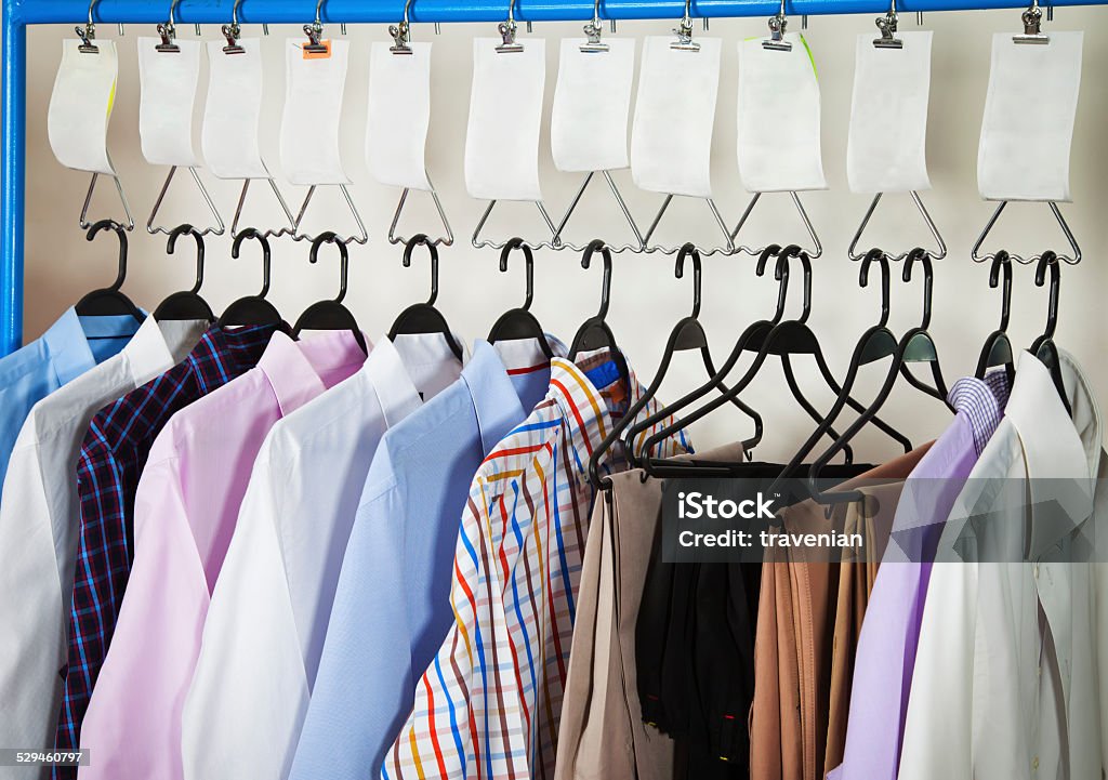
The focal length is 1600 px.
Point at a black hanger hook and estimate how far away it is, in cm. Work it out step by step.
Pixel: (1054, 288)
Endpoints: (1049, 249), (1052, 338)
Size in the image = sqrt((1052 - 1049)^2 + (338 - 249)^2) = 89 px
Physical size: about 7.5 cm
Distance = focal length * physical size / size in the image = 1600 * 7.5 / 89 = 134.8 cm
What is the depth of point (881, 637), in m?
1.206
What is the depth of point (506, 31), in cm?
141.0
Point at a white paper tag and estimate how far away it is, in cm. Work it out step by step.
Pixel: (1028, 119)
Endpoints: (1015, 198), (1053, 30)
Size in the image = sqrt((1053 - 1015)^2 + (198 - 30)^2) = 172 px
Physical size: about 14.3 cm
Distance = focal length * physical size / size in the image = 1600 * 14.3 / 172 = 133.0 cm
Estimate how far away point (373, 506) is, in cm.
129.6
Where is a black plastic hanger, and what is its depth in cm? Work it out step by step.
Pixel: (765, 346)
Endpoints: (645, 474), (809, 328)
Size in the image = sqrt((809 - 645)^2 + (474 - 328)^2) = 220 px
Physical size: about 18.7 cm
Distance = focal length * physical size / size in the image = 1600 * 18.7 / 220 = 136.0 cm
